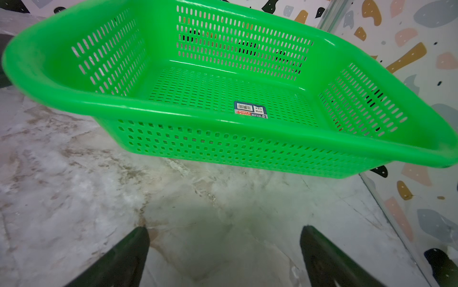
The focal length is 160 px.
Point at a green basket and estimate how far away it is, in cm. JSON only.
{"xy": [156, 67], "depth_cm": 27.9}
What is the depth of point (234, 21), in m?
0.26
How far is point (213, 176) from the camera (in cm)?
18.2
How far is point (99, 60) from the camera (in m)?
0.16
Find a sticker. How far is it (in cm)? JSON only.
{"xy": [247, 109], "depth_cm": 26.4}
